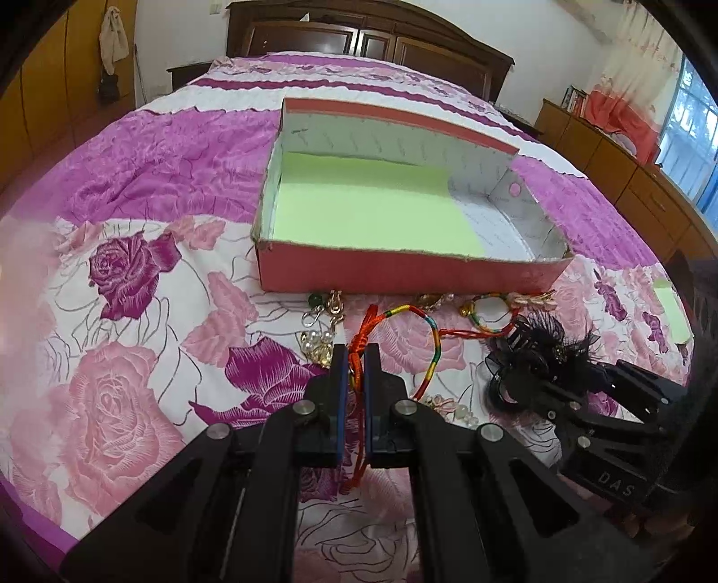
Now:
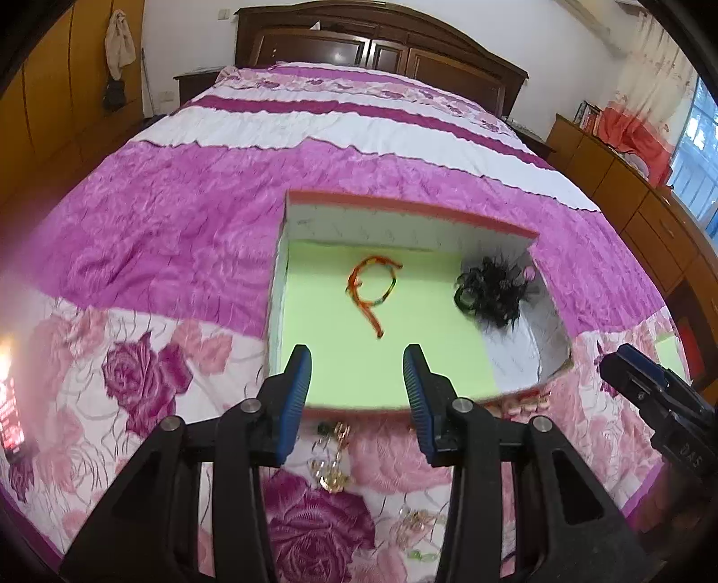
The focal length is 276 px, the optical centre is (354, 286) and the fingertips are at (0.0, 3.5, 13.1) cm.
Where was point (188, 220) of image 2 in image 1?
[189, 149]
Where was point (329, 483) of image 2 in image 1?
[322, 356]
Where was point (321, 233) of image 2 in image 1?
[313, 144]
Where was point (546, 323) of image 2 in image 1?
[538, 230]
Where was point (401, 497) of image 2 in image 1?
[409, 378]
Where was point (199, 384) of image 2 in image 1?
[186, 262]
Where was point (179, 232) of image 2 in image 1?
[180, 155]
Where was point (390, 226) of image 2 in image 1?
[377, 136]
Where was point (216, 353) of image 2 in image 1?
[208, 234]
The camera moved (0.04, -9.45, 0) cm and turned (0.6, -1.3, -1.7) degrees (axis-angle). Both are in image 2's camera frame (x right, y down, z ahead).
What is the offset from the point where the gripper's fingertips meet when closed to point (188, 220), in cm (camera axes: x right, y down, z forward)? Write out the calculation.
Same point in image 1: (189, 149)
Lens distortion: too large to triangulate
Depth ≈ 26.9 cm
Right of the camera ≈ -19.0 cm
Down from the camera ≈ -7.6 cm
From the fingertips = (right, down, depth) − fingertips = (-19.0, -7.6, 26.9) − (0.0, 3.5, 13.1) = (-19.0, -11.1, 13.8) cm
Between the fingers? no
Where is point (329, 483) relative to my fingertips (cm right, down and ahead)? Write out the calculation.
Same point in image 1: (322, 356)
Lens distortion: too large to triangulate
Depth ≈ 15.5 cm
Right of the camera ≈ -1.7 cm
Down from the camera ≈ 13.6 cm
From the fingertips = (right, down, depth) − fingertips = (-1.7, 13.6, 15.5) − (0.0, 3.5, 13.1) = (-1.7, 10.1, 2.4) cm
Between the fingers? no
